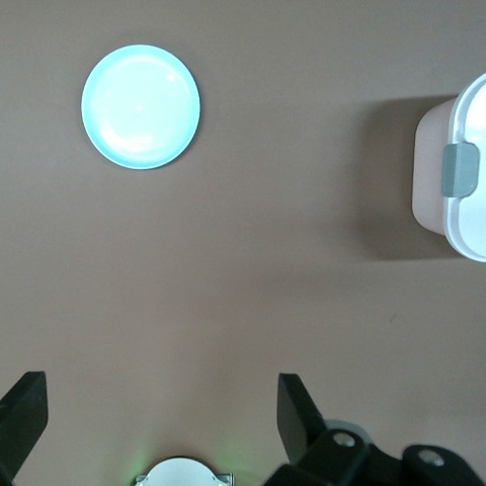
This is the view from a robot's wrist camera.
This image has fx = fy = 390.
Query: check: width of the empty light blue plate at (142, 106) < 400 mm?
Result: yes
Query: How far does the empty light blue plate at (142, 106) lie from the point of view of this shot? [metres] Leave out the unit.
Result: 0.618
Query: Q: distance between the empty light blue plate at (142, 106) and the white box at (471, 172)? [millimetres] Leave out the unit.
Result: 460
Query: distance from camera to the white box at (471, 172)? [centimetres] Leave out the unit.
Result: 47.3
